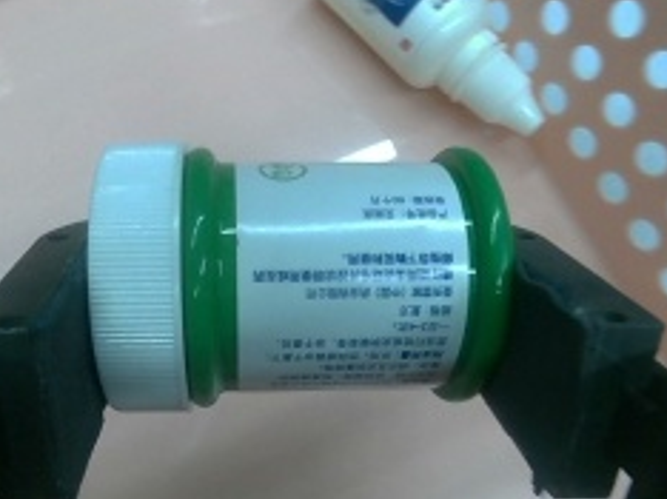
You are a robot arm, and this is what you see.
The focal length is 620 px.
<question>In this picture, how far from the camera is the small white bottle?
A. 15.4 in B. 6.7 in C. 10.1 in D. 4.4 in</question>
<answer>B</answer>
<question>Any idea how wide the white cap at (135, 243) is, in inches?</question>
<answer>0.5 in</answer>
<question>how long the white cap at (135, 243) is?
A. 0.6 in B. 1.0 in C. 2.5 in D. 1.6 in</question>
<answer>D</answer>
